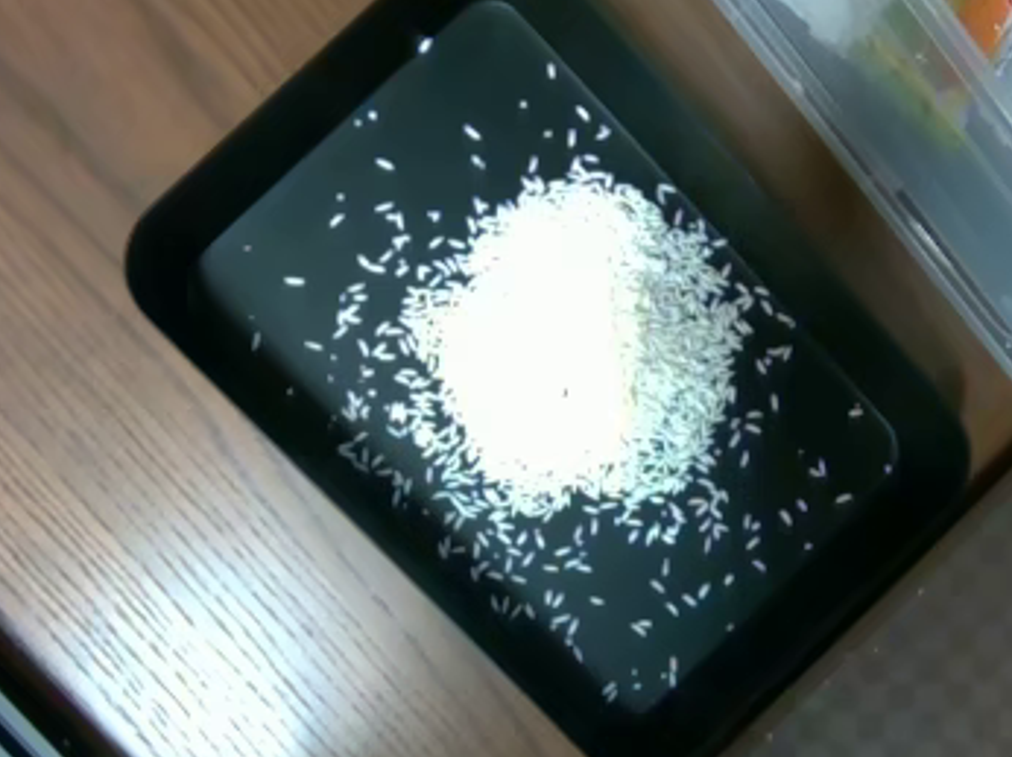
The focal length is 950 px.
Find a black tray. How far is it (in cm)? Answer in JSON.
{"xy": [381, 100], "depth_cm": 36.0}
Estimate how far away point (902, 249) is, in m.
0.386
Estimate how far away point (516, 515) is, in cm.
37.3
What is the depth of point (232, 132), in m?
0.354
